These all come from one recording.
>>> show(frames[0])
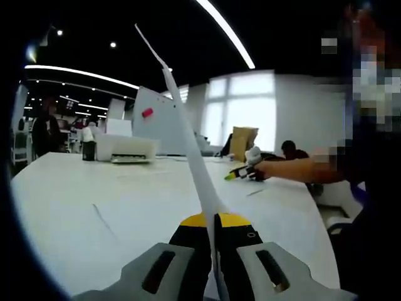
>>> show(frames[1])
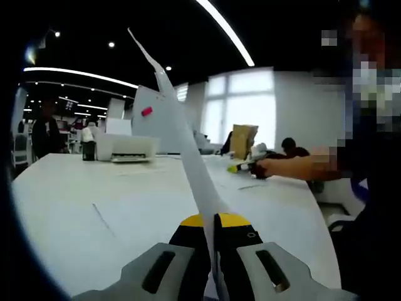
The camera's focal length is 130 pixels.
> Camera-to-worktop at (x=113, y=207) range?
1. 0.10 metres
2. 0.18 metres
2
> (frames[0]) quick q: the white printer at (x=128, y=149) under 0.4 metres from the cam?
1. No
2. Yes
1
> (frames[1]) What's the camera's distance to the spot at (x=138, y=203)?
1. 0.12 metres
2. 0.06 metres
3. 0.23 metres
3
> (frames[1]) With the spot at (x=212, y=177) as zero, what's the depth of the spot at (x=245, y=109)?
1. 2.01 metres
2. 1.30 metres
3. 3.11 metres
1
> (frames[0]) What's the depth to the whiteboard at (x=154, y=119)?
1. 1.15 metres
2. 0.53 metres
1
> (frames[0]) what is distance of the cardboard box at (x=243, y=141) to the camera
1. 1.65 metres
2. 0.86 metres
1
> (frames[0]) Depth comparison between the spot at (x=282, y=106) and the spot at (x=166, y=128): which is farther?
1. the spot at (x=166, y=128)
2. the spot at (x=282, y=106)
2
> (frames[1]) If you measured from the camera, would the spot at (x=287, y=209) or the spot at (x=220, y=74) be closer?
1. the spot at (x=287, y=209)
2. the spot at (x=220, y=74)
1
